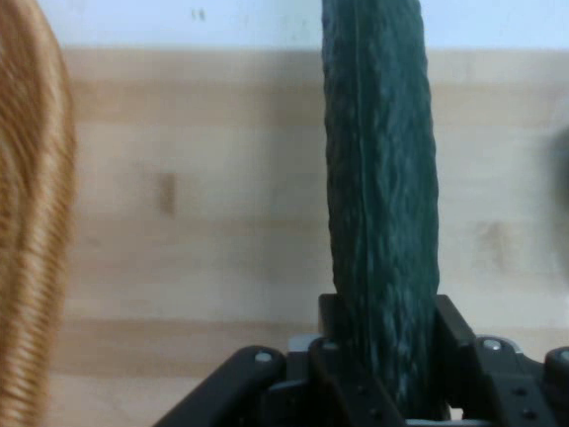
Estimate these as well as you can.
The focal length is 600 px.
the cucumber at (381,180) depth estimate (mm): 154
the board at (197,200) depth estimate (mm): 280
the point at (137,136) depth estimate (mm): 291
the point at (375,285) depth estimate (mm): 149
